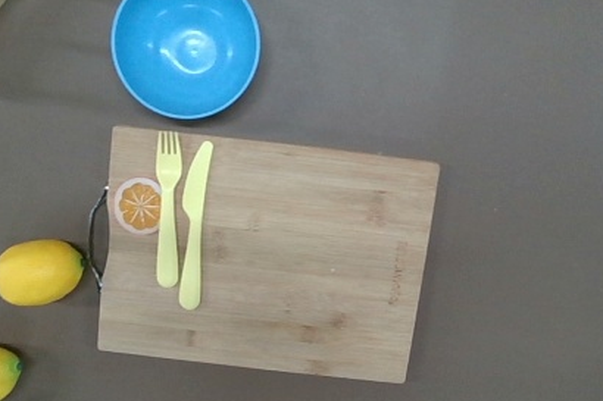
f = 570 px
**Question:** Would the orange @ [138, 193] make it through a 77 millimetres-wide passage? Reply YES or NO.
**Answer:** YES

**Question:** distance from camera to the wooden cutting board? Roughly is fine.
**Answer:** 583 millimetres

**Question:** In this picture, how far from the camera is the orange @ [138, 193]? Roughly is fine.
**Answer:** 571 millimetres

